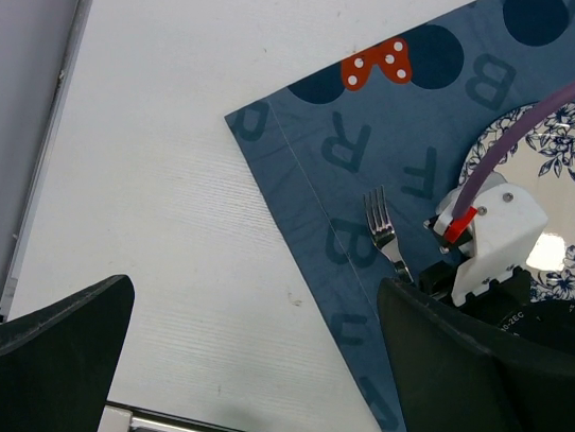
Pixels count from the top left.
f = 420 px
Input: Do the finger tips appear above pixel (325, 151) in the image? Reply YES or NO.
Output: NO.
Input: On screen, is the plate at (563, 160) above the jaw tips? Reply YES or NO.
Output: YES.
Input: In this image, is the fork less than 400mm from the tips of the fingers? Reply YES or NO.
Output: YES
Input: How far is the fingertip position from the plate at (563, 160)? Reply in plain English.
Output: Looks like 433mm.
